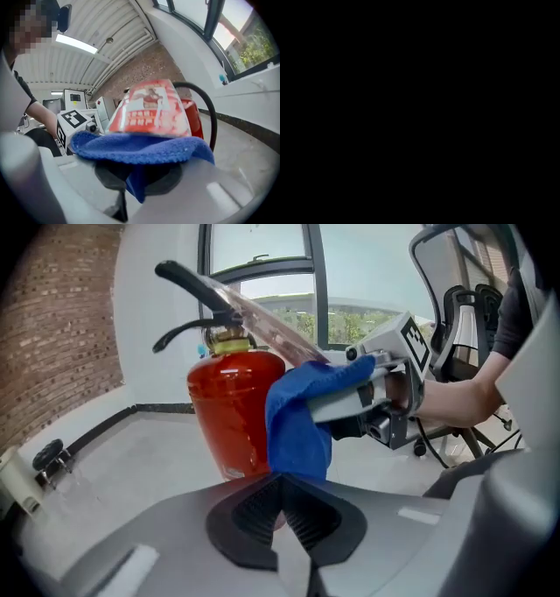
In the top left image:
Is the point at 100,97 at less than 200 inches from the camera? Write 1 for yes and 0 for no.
1
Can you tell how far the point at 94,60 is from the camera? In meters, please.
About 1.857 meters from the camera.
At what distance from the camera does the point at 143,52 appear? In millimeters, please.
I'd estimate 1875 millimeters.
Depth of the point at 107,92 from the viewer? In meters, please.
About 2.932 meters.
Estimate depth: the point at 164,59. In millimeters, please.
Depth: 1631 millimeters.
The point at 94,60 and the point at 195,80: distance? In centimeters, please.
About 322.7 centimeters.
